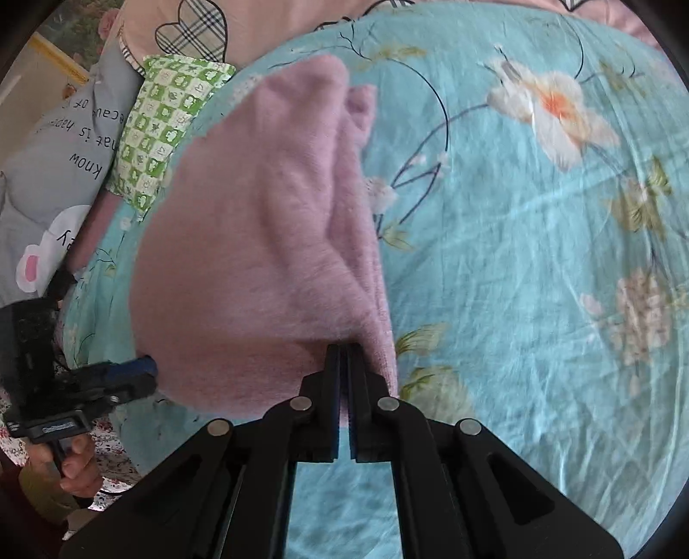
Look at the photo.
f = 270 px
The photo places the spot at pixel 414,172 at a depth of six inches.
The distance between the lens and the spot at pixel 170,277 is six inches.
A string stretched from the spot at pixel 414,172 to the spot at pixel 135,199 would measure twenty-one inches.
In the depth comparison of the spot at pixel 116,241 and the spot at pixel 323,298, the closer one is the spot at pixel 323,298.
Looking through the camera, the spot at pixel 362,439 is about three inches away.
